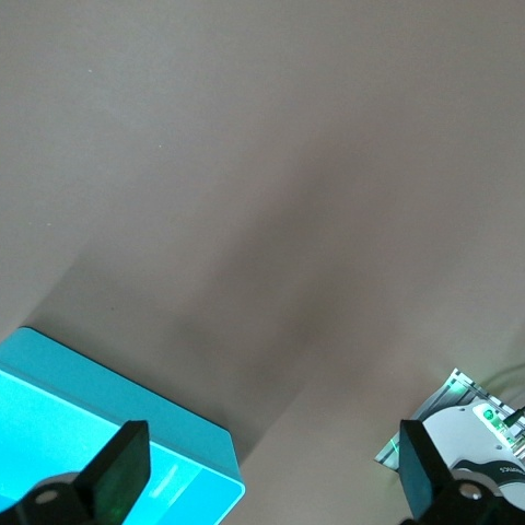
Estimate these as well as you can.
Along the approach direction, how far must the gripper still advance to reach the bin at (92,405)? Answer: 27.0 cm
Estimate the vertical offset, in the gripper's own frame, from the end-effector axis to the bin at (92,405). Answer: Down: 10.7 cm
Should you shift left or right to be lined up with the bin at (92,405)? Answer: Left
